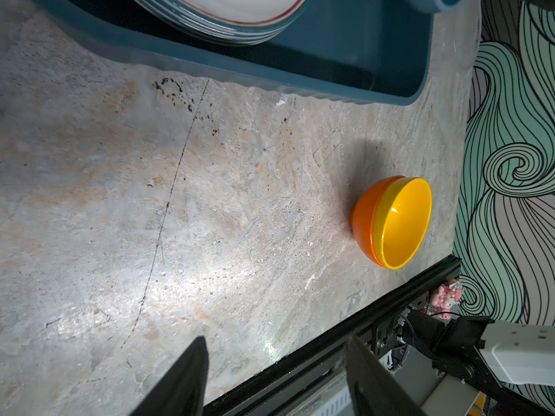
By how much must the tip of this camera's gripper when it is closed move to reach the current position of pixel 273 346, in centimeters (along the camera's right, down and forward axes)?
(-0.4, 10.5, 18.7)

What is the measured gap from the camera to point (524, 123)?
52.5cm

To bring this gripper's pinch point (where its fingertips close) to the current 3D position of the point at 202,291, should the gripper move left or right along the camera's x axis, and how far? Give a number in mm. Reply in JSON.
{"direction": "left", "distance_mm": 70}

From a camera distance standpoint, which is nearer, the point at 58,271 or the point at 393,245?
the point at 58,271

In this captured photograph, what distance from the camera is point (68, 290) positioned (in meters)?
0.162

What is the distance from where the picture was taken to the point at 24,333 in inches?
5.96

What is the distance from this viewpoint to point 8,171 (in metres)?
0.140

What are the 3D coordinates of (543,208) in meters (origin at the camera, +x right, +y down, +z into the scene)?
(0.583, 0.002, 0.516)

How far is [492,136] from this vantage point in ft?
1.860

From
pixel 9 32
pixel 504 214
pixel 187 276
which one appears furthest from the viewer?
pixel 504 214

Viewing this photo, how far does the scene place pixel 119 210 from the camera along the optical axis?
0.574 ft

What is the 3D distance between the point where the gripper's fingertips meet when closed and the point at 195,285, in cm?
14.5

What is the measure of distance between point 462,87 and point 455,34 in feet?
0.335

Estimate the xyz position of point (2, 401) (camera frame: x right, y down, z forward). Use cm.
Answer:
(-18.1, 11.9, 14.9)

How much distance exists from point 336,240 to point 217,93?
0.226 metres

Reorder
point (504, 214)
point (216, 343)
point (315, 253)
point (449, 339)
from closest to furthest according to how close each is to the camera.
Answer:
point (216, 343) → point (315, 253) → point (449, 339) → point (504, 214)

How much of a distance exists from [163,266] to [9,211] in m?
0.098

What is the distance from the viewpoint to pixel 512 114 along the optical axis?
0.538 metres

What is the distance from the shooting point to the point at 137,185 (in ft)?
0.591

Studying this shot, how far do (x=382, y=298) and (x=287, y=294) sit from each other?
248 millimetres

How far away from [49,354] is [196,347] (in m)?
0.159

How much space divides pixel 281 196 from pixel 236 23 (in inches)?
5.87

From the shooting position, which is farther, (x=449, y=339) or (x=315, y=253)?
(x=449, y=339)

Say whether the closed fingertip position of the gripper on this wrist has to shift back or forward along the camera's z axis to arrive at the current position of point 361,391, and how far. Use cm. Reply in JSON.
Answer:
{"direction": "back", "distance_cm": 1.7}

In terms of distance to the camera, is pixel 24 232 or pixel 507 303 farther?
pixel 507 303

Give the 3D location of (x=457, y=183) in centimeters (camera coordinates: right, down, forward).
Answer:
(42.7, -5.2, 55.7)

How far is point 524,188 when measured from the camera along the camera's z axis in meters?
0.535
